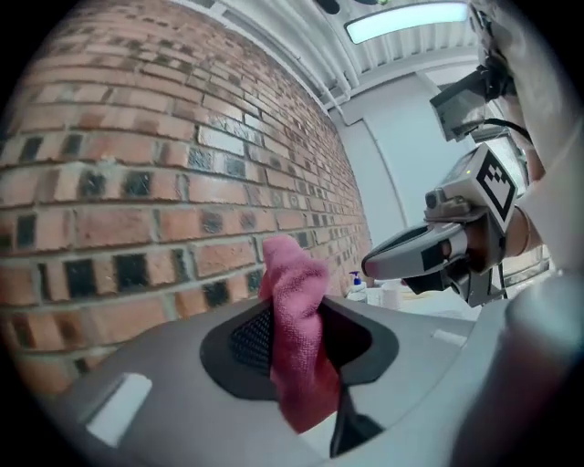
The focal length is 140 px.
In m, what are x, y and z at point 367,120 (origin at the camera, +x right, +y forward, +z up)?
(0.852, 1.218, 1.272)

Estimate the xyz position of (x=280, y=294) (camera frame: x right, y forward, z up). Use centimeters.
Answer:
(-0.9, 9.1, -4.4)

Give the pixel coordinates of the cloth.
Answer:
(292, 274)

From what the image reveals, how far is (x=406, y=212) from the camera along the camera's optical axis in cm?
109.2

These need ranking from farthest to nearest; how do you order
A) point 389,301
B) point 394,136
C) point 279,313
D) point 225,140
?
point 394,136 > point 389,301 > point 225,140 > point 279,313

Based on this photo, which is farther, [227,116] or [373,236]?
[373,236]

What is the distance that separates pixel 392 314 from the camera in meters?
0.060

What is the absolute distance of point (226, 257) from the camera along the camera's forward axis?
225mm

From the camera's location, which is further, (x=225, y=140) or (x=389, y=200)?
(x=389, y=200)

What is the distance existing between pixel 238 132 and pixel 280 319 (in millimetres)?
393

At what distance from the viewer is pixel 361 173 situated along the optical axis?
1.334 m

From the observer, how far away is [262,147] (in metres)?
0.350

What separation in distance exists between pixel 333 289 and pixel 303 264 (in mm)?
474

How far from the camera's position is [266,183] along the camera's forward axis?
1.112 feet

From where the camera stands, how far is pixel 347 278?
2.056 feet

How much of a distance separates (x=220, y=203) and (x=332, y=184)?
2.137 ft

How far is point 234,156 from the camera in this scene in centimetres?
27.3

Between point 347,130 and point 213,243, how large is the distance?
1861mm
